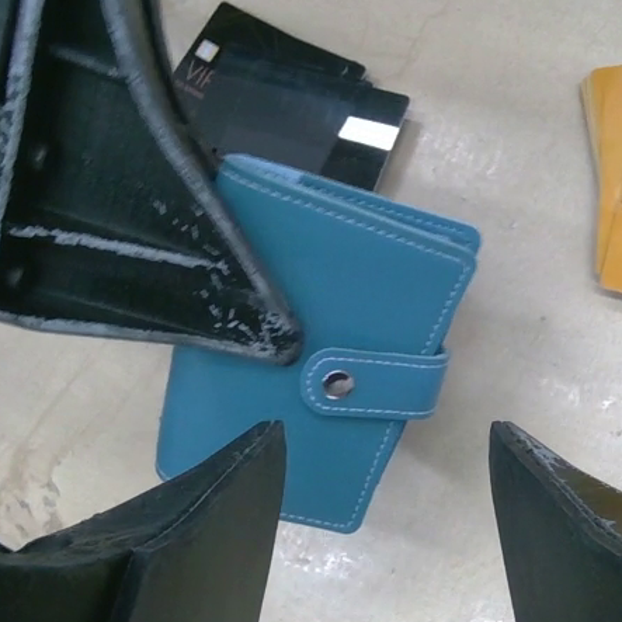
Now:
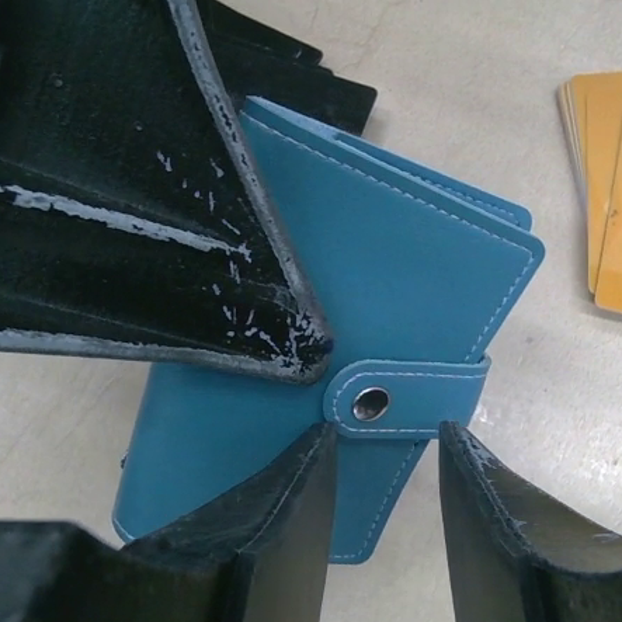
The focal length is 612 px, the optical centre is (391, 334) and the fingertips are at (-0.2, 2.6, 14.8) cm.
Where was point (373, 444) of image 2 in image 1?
[346, 421]
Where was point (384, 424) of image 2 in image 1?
[352, 404]
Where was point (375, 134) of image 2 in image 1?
[412, 135]
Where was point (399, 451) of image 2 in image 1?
[373, 429]
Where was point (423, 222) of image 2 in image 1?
[367, 241]
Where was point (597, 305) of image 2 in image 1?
[603, 286]
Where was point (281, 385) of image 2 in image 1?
[265, 364]
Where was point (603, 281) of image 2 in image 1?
[609, 264]
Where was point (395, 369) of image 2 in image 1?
[356, 357]
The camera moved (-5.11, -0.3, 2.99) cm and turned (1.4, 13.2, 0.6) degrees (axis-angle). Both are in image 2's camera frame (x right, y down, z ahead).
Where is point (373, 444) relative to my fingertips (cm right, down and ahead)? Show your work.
In image 1: (346, 421)
Lens distortion: small
Without the rotation = (346, 421) rotated by (-1.4, -13.2, -0.6) degrees = (200, 442)
Parallax in x = 200 − 373 = -173 px
Pixels from centre = 200 − 391 = -191 px
Depth = (focal length × move right − pixels from centre × move ahead) / parallax = (612 × (-5.11) − (-191) × 2.99) / (-173) = (-3127.32 − (-571.09)) / (-173) = -2556.23 / (-173) = 14.8 cm
Right of the camera = (x − centre x) × depth / focal length = (373 − 391) × 14.8 / 612 = -0.4 cm
Down from the camera = (y − centre y) × depth / focal length = (444 − 334) × 14.8 / 612 = 2.7 cm
Offset = (right, down, depth) − fingertips = (-0.4, 2.7, 14.8) − (-0.2, 2.6, 14.8) = (-0.2, 0.1, 0.0) cm
Between the fingers? yes
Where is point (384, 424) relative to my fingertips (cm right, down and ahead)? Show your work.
In image 1: (352, 404)
Lens distortion: small
Without the rotation = (352, 404) rotated by (-1.4, -13.2, -0.6) degrees = (206, 424)
Parallax in x = 206 − 384 = -178 px
Pixels from centre = 206 − 391 = -185 px
Depth = (focal length × move right − pixels from centre × move ahead) / parallax = (612 × (-5.11) − (-185) × 2.99) / (-178) = (-3127.32 − (-553.15)) / (-178) = -2574.17 / (-178) = 14.5 cm
Right of the camera = (x − centre x) × depth / focal length = (384 − 391) × 14.5 / 612 = -0.2 cm
Down from the camera = (y − centre y) × depth / focal length = (424 − 334) × 14.5 / 612 = 2.1 cm
Offset = (right, down, depth) − fingertips = (-0.2, 2.1, 14.5) − (-0.2, 2.6, 14.8) = (0.0, -0.5, -0.3) cm
Between the fingers? yes
